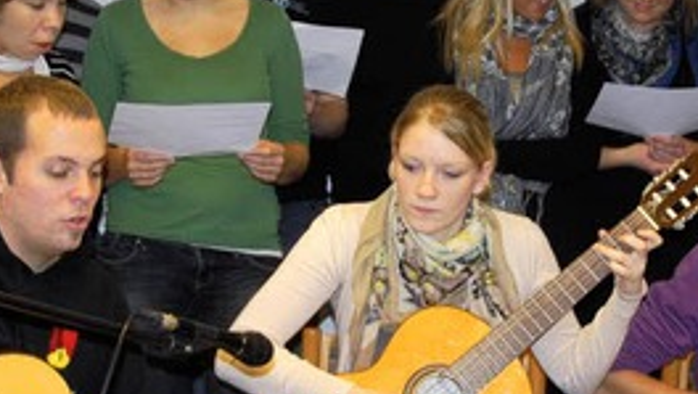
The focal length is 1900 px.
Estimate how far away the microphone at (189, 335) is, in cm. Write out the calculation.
Edge pixels: (125, 326), (273, 356)
Actual size across the view ~ 20.5 cm
Size in pixels = sqrt((273 - 125)**2 + (356 - 326)**2) = 151 px
Distance from the camera = focal length * actual size / size in pixels = 1900 * 20.5 / 151 = 257.9 cm
